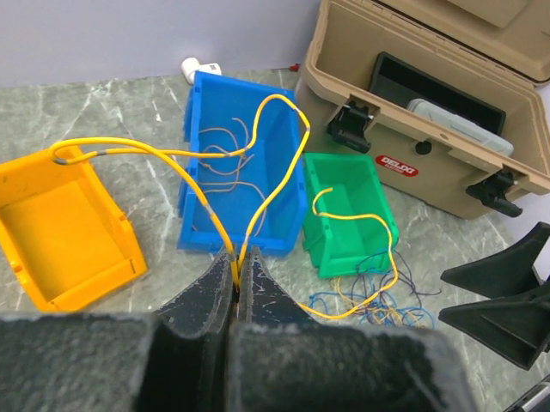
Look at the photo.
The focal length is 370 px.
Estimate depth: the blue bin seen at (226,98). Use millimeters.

556

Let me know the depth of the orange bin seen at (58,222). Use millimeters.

474

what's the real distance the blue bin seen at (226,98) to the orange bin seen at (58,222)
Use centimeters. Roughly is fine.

29

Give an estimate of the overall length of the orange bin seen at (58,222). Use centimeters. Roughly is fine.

18

